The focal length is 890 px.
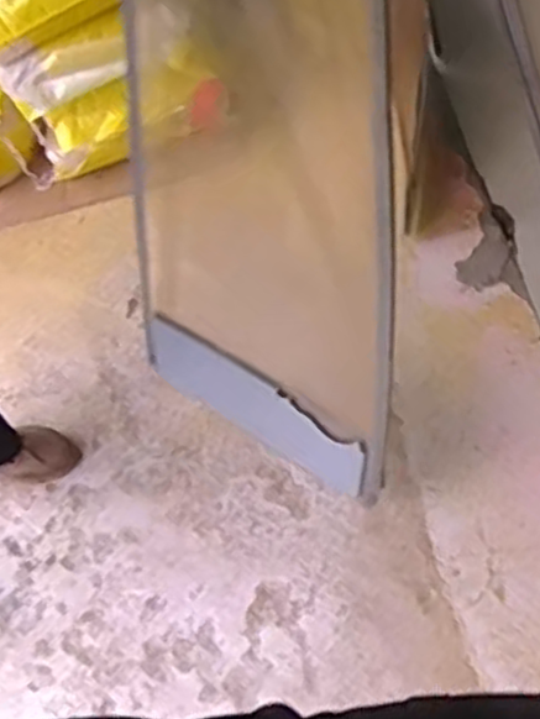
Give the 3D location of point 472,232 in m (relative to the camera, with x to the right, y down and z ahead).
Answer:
(0.358, -0.222, 1.543)

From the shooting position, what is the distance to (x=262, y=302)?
5.029 ft

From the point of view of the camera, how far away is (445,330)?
1504 millimetres

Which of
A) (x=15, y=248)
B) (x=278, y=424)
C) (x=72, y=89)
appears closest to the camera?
(x=278, y=424)

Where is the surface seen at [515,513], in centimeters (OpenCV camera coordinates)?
(36.6, 22.7, 134.0)

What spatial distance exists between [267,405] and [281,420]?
0.106ft

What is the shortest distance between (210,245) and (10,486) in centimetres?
55.1

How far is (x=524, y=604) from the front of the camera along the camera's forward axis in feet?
4.195

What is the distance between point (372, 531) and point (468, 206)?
23.83 inches

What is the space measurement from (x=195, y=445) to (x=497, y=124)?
31.14 inches

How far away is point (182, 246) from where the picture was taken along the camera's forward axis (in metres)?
1.488

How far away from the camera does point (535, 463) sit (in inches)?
53.62

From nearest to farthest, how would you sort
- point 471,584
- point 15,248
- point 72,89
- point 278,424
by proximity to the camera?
point 471,584 → point 278,424 → point 72,89 → point 15,248

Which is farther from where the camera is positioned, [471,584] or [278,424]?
[278,424]

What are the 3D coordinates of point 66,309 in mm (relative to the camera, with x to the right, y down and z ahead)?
(-393, -101, 1783)

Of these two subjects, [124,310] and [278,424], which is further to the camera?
[124,310]

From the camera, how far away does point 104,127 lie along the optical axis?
5.726 ft

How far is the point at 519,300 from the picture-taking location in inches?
58.09

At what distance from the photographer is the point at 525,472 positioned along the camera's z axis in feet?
4.471

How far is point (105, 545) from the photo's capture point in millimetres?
1528

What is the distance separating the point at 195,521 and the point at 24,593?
0.956 feet

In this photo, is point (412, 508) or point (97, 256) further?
point (97, 256)

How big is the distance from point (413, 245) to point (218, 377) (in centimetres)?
42.8
